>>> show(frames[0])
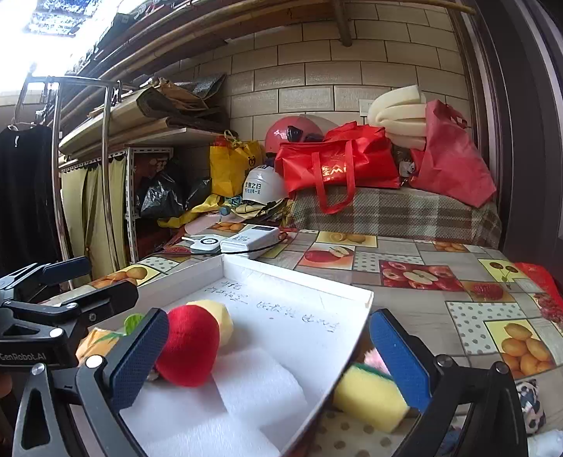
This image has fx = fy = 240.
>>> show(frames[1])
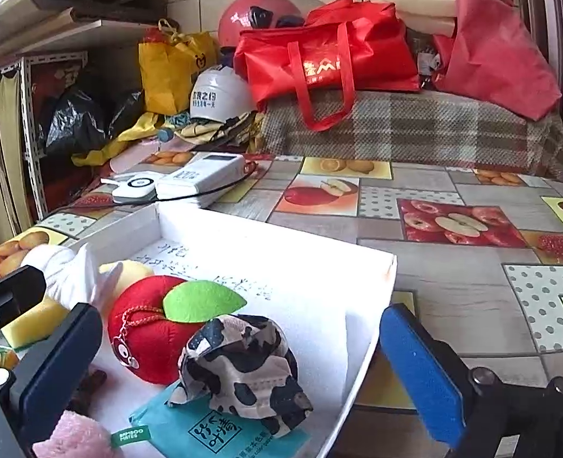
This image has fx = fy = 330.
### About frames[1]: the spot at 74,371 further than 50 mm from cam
yes

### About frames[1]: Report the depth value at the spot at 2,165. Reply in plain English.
651 mm.

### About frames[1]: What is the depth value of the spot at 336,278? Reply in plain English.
It's 259 mm away.

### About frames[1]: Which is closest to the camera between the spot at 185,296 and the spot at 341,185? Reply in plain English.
The spot at 185,296 is nearer the lens.

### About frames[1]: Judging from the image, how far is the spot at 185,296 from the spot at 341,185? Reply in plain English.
roughly 367 mm

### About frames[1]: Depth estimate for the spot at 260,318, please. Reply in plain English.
The depth is 162 mm.

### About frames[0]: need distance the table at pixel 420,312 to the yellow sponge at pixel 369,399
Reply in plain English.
That's roughly 205 mm.

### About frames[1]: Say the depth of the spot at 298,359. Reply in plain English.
Roughly 206 mm from the viewpoint.

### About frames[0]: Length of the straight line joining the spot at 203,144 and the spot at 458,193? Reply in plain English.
approx 1163 mm

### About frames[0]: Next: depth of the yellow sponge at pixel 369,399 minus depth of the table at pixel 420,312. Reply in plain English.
Close to -155 mm.

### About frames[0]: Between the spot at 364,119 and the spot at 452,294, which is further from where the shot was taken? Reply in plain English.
Looks like the spot at 364,119.

